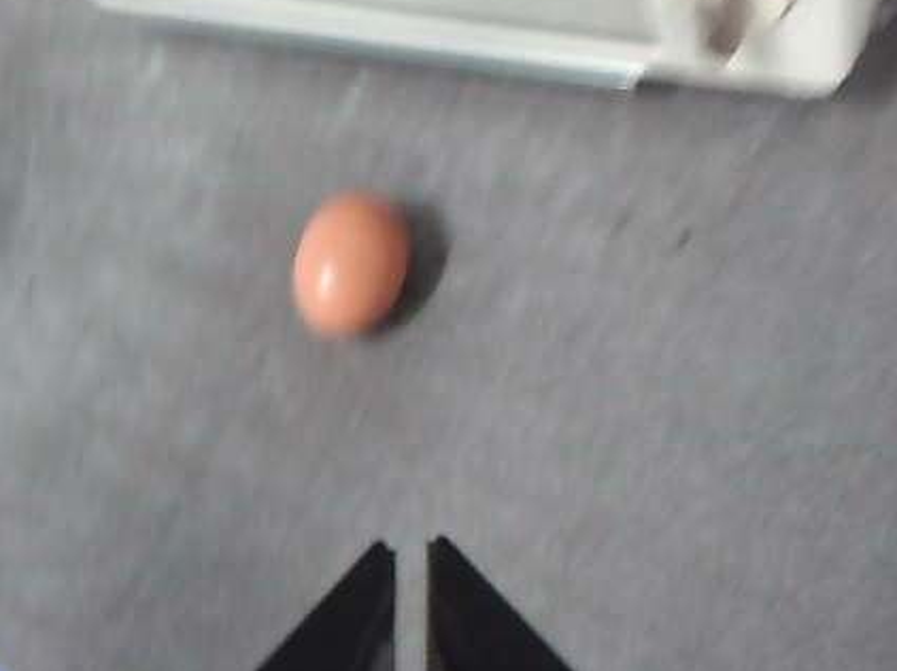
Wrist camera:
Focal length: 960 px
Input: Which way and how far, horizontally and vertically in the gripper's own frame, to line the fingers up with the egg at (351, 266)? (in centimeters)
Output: You'd move 2.1 cm left and 3.2 cm down.
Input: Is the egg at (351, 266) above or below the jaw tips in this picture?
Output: In the picture, the egg at (351, 266) is above the jaw tips.
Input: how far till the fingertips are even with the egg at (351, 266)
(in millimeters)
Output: That'd be 240 mm.
